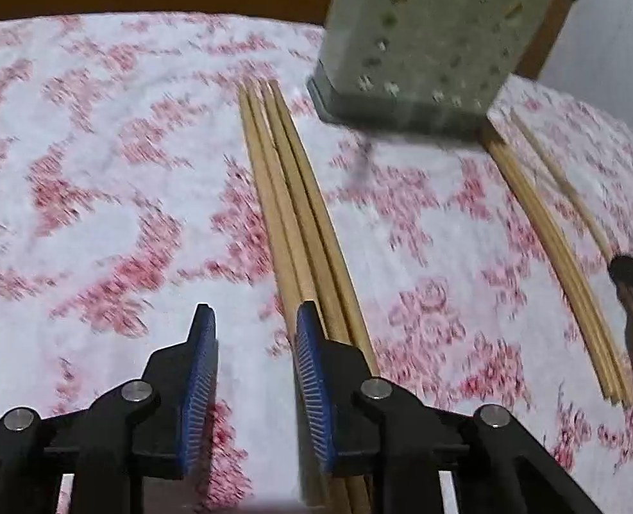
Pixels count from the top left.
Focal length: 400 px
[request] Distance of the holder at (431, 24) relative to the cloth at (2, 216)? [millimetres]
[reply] 244 mm
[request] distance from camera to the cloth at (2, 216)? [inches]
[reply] 5.3 in
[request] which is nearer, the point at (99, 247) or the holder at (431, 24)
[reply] The point at (99, 247)
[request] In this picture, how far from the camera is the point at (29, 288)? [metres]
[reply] 0.123 m
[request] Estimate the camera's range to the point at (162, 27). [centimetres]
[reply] 26.7 cm
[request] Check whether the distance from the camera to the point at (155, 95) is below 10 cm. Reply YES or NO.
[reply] NO
